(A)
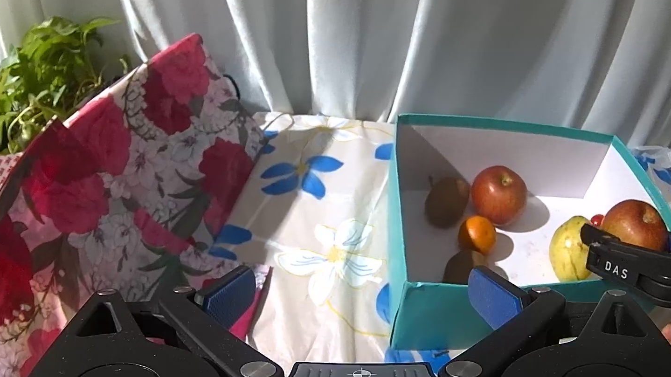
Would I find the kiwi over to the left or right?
right
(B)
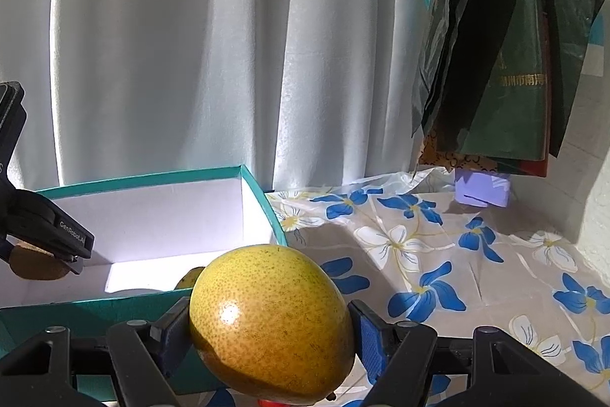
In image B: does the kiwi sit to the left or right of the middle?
left
